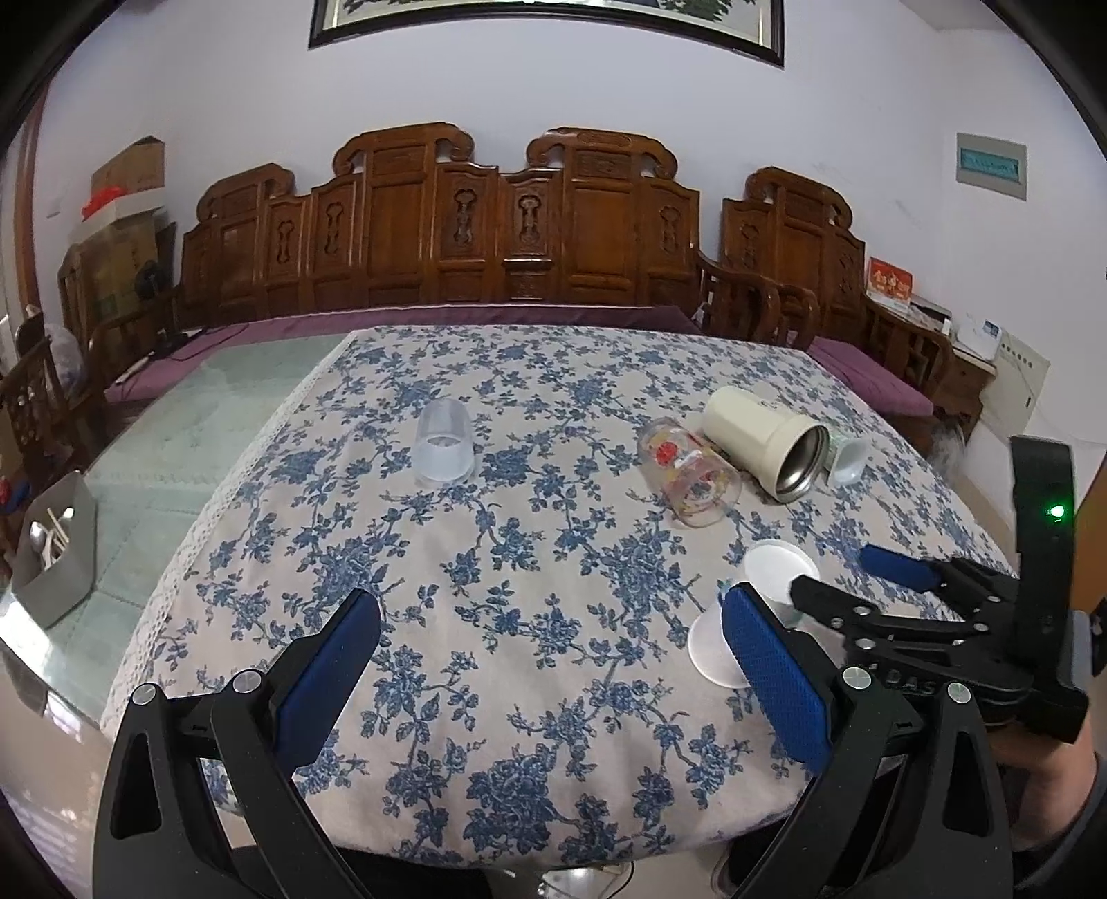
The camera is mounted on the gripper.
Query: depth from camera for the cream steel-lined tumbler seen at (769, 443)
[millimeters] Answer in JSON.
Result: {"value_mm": 376}
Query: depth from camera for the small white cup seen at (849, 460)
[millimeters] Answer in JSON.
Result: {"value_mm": 425}
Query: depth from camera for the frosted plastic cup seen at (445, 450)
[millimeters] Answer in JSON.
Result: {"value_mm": 388}
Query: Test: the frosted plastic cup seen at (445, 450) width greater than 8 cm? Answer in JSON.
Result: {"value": false}
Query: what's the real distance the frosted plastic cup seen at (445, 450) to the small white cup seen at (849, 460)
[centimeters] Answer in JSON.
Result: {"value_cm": 46.2}
